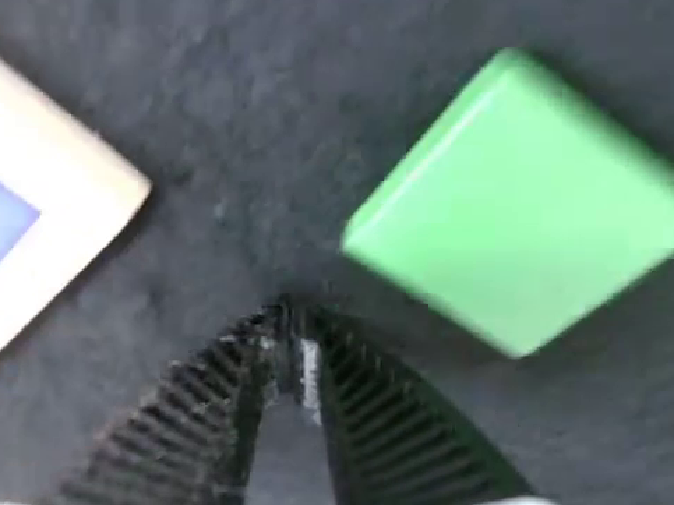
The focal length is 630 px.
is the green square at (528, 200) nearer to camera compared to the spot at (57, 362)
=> Yep
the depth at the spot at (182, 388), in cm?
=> 10.2 cm
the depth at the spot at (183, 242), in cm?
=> 11.9 cm
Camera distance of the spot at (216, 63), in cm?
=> 9.5 cm
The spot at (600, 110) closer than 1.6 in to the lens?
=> Nope
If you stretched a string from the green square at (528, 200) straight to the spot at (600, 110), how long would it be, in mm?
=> 17 mm
